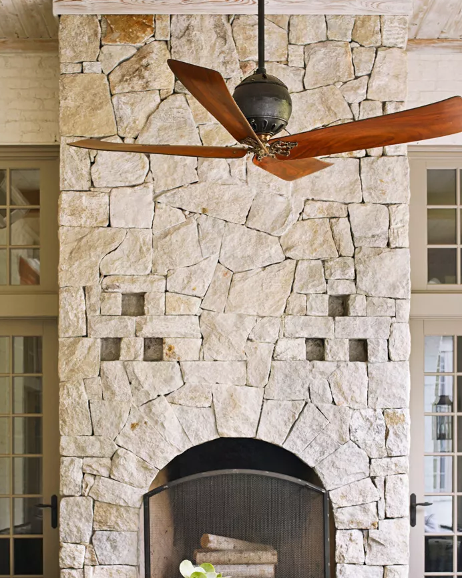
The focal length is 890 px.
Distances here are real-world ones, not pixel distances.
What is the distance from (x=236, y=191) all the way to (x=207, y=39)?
83cm

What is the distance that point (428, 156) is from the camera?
215 inches

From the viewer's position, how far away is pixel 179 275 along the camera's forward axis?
4767mm

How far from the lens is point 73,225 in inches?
188

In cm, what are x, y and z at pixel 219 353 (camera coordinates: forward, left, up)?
(471, 6, -34)

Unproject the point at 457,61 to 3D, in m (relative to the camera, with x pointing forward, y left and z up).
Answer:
(5.46, -1.35, 1.35)

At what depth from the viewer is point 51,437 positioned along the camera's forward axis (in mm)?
5220

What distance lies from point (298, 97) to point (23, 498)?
2790 millimetres

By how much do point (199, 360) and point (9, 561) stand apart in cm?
174

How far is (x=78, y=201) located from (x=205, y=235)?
703mm

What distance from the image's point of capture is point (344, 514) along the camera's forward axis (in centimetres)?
465

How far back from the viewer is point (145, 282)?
187 inches

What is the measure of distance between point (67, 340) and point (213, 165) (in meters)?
1.21

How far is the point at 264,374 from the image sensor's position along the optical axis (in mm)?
4706

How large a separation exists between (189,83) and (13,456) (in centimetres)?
316

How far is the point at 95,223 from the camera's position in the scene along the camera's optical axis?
4792 mm

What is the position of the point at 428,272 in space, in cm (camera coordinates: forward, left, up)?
(539, -119, 10)

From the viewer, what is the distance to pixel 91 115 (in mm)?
4864
